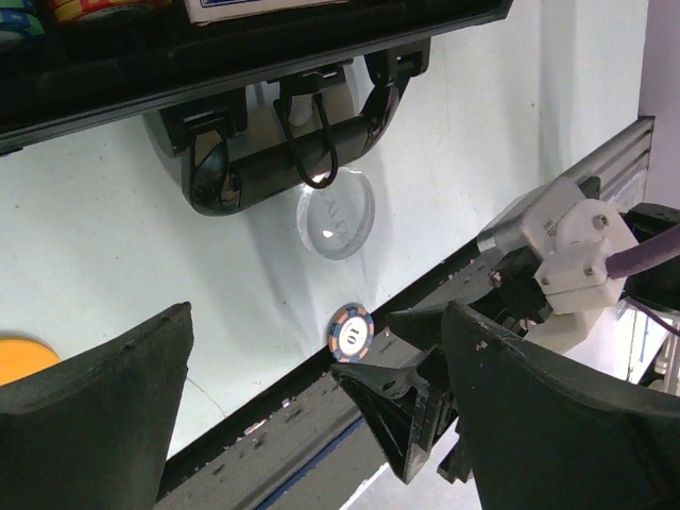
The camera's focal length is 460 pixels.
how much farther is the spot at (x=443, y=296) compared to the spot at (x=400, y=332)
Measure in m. 0.072 metres.
